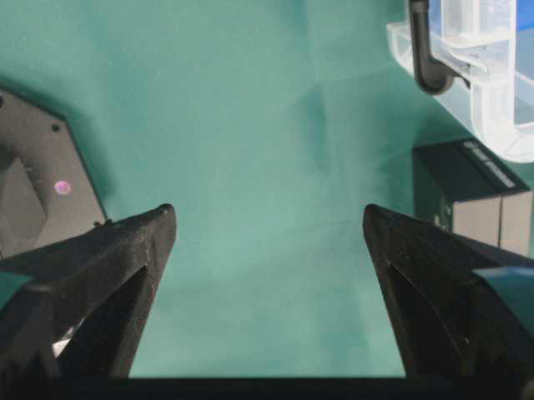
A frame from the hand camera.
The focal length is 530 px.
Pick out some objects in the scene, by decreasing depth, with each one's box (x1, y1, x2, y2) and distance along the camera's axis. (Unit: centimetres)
- black box: [413, 138, 533, 255]; 35.1 cm
- clear plastic container: [387, 0, 534, 162]; 21.5 cm

